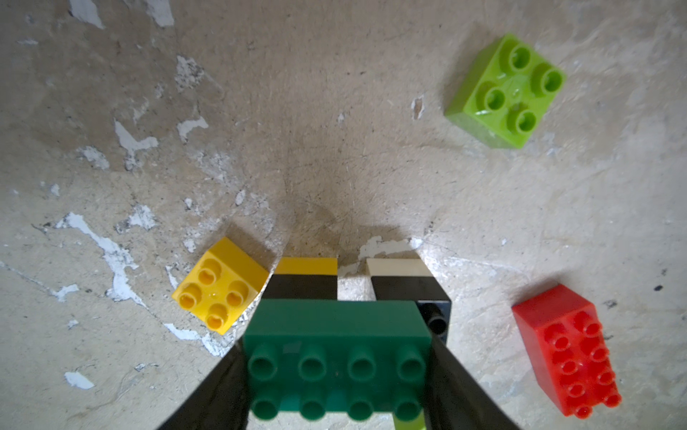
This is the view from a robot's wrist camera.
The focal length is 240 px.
Checking: how far is the yellow brick near (219, 284) from my camera right now?

It's roughly 118 mm from the lens.

Depth reading at the dark green brick near (334, 357)?

Approximately 76 mm.

Camera-to-white-black leg near (405, 289) range?

Looks like 108 mm.

How far apart are the spot at pixel (291, 201) and the white-black leg near (405, 289) in real space, point to point?

I get 70 mm.

Work out how far the yellow-black leg near (303, 284) is from the camera's viewpoint.

Roughly 108 mm.

What's the depth to the spot at pixel (529, 272)?

140 mm, roughly.

distance from camera to the spot at pixel (203, 211)?

I'd estimate 130 mm.

